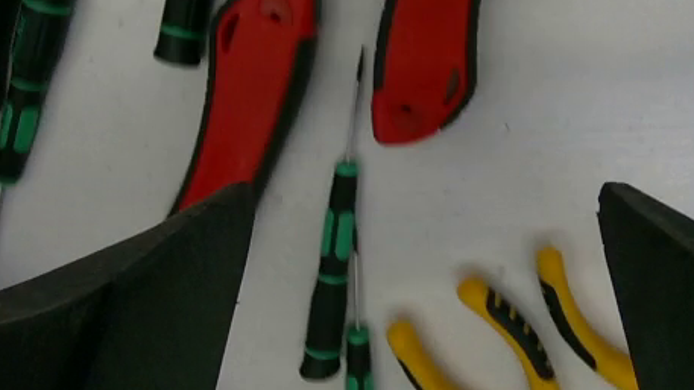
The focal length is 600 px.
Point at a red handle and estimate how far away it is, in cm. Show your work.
Location: (264, 29)
Opposite edges: (209, 89), (296, 108)
Size in pixels = √((296 - 209)² + (108 - 89)²) = 89 px
Real size ≈ 3.4 cm
Depth = focal length · real size / size in pixels = 600 · 3.4 / 89 = 22.9 cm
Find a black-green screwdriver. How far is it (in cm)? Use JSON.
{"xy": [187, 9], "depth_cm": 23.0}
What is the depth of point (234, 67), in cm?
22.8
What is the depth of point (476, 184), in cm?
25.2
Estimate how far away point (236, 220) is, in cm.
13.9
